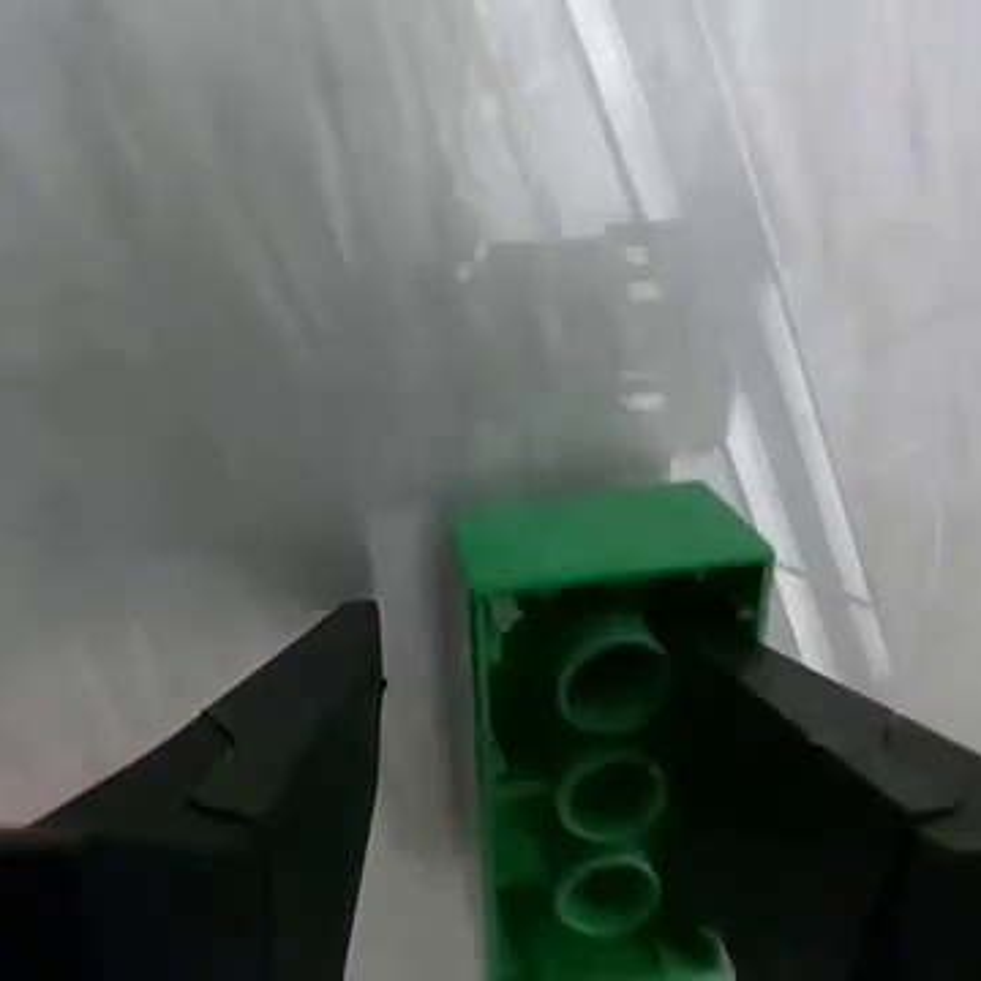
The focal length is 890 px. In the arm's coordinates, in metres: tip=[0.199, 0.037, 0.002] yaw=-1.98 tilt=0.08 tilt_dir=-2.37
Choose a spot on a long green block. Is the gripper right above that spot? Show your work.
Long green block: pixel (598, 715)
Going straight down, the gripper lands at: (516, 642)
Gap right in the image ≈ 0.007 m
Gap up in the image ≈ 0.000 m
Image right, in the arm's axes = (cos(yaw), sin(yaw)) = (cos(-1.98), sin(-1.98)) = (-0.398, -0.917)
Image up, in the arm's axes = (-sin(yaw), cos(yaw)) = (0.917, -0.398)
Move = gap right * image right + gap up * image up = 0.007 * (-0.398, -0.917) + 0.000 * (0.917, -0.398) = (-0.003, -0.006) m
Goal = tip + move = (0.199, 0.037) + (-0.003, -0.006) = (0.196, 0.031) m
Distance to move = sqrt((-0.003)^2 + (-0.006)^2) = 0.007 m
Lined up (within 0.02 m)? 0.007 < 0.02, so yes
